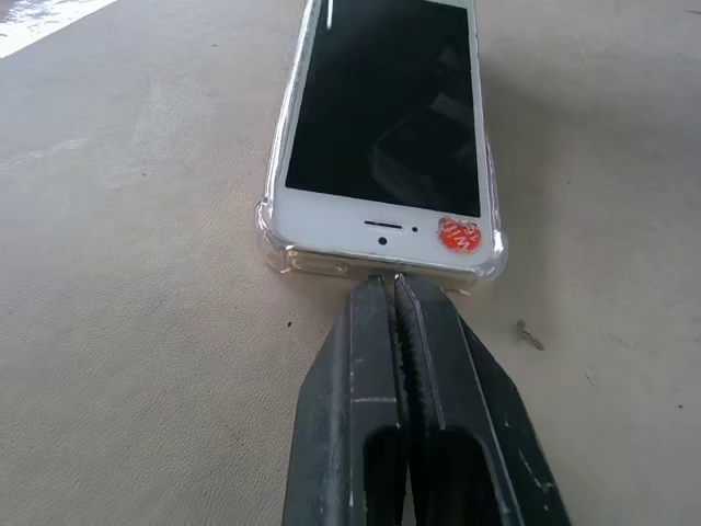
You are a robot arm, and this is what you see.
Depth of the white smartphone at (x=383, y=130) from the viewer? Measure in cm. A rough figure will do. 12
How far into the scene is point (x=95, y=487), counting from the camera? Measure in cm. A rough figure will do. 8
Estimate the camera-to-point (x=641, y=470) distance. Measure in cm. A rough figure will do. 9
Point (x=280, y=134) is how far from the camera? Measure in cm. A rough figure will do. 12
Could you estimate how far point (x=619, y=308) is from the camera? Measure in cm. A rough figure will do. 12
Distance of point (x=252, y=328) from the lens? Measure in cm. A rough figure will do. 10
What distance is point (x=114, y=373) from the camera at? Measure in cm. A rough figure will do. 9
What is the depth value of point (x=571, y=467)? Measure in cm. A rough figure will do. 9
